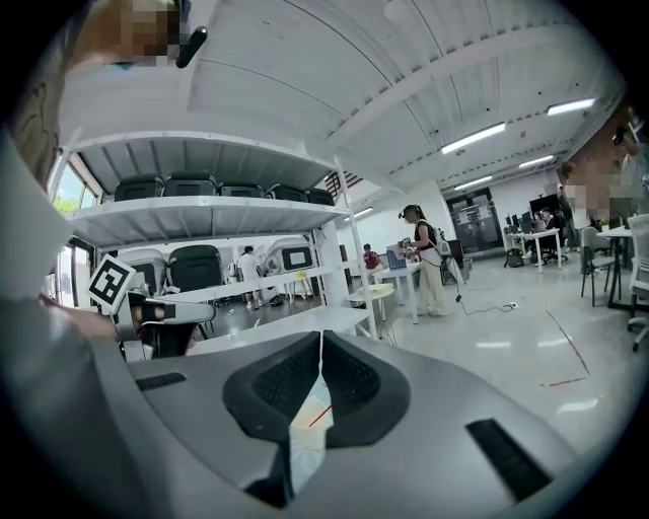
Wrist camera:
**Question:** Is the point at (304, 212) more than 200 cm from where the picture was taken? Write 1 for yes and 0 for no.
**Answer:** 0

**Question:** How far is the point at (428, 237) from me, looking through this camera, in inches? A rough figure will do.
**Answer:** approximately 68 in

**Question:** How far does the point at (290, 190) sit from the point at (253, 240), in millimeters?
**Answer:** approximately 4160 mm

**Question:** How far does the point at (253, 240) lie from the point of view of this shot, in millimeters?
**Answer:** approximately 4628 mm

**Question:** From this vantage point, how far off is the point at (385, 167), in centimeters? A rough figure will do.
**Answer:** approximately 303 cm

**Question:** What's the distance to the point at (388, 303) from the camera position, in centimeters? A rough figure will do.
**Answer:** approximately 271 cm

